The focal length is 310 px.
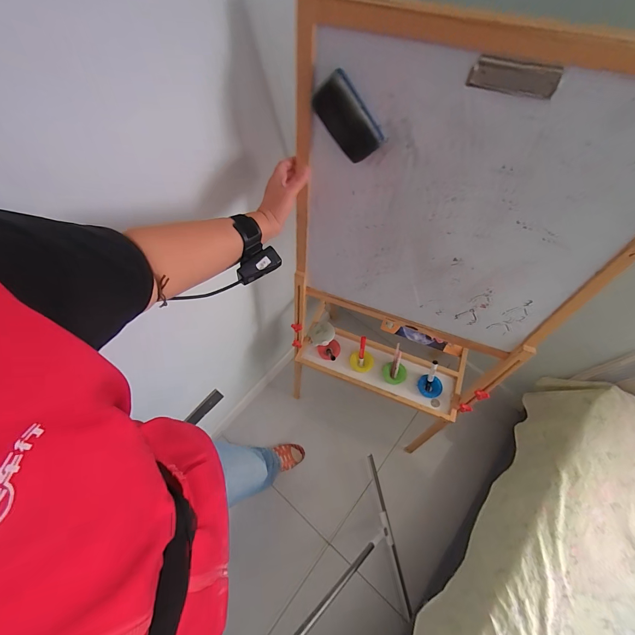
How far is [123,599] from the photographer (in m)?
0.21

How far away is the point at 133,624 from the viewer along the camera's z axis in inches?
8.23

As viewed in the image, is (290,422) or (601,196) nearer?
(601,196)

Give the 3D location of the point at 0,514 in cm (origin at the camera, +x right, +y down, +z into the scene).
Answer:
(-16.5, 10.2, 16.1)

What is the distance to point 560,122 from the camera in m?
0.37

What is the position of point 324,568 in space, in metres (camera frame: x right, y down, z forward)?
(0.024, 0.871, 1.078)

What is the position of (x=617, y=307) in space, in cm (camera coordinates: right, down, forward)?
(72.1, -2.4, 74.5)

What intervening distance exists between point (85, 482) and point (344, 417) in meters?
1.30

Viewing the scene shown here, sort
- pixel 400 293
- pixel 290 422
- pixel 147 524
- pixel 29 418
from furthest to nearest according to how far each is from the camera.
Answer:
pixel 290 422, pixel 400 293, pixel 147 524, pixel 29 418

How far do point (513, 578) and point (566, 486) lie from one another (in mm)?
255

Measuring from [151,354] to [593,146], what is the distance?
2.784ft

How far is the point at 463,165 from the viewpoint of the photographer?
1.445 ft

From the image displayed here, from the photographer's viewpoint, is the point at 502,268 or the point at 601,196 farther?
the point at 502,268

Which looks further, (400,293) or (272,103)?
(400,293)

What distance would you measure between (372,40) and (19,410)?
1.692ft

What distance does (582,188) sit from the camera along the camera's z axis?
414mm

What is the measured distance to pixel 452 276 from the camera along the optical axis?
0.59 metres

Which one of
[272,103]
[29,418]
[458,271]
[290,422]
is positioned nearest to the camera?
[29,418]

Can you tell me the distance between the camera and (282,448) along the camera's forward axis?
119.2 centimetres

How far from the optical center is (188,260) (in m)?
0.42

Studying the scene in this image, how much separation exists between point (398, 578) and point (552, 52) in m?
1.38

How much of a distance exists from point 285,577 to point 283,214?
4.050 feet

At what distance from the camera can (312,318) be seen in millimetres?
1015
